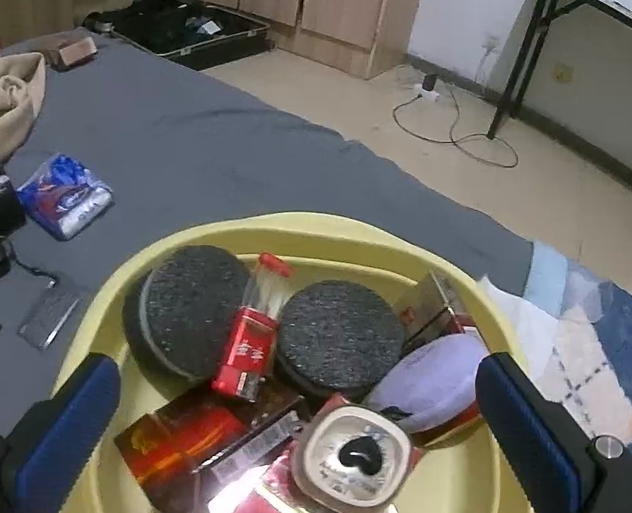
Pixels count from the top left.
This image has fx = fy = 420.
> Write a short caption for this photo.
A yellow tub of assorted small items sits in front of a grey-covered bed, with a gripper's fingers on either side.
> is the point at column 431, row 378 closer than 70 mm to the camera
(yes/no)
no
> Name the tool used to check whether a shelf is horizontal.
A spirit level
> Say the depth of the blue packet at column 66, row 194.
Around 286 mm.
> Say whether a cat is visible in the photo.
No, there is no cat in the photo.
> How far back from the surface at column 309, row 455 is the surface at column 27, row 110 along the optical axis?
by 183 mm
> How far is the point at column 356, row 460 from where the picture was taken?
About 146 mm from the camera.
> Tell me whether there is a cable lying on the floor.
Yes, a dark cable is lying on the floor near the wall.
